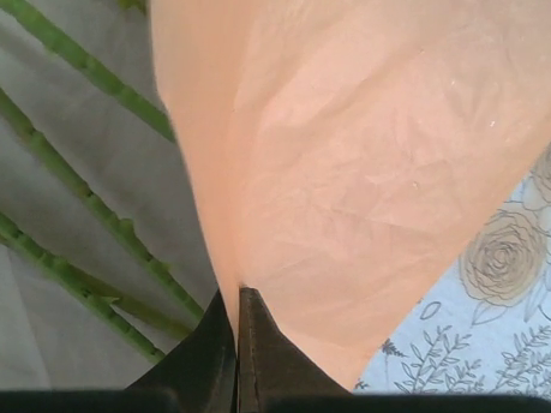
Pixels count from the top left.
(1) What's the z-distance of point (401, 161) from the camera?
Solution: about 179 mm
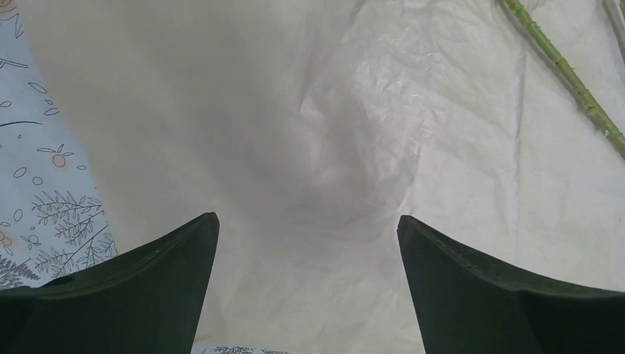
(2) What's the z-distance of point (499, 46) from the camera?
Solution: about 166 mm
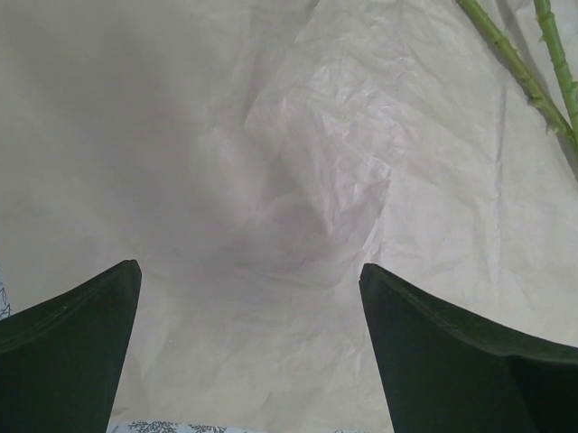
(3) What's the z-distance of point (216, 127) from the camera?
Solution: about 182 mm
